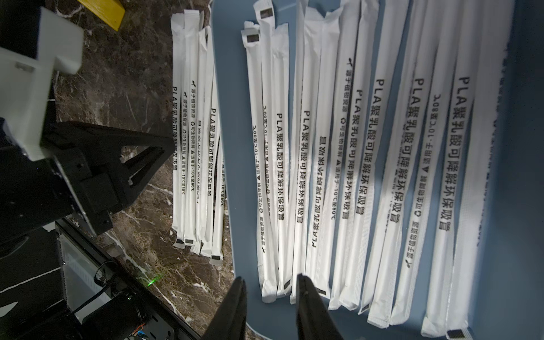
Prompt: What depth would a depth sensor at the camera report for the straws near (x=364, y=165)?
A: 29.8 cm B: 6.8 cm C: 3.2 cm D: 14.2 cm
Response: D

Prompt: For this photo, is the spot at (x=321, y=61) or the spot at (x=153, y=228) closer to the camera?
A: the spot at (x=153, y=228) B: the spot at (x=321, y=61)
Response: B

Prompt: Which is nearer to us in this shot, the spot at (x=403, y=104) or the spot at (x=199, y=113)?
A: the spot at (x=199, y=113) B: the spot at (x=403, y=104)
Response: B

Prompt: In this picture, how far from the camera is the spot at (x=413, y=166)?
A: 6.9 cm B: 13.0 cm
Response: B

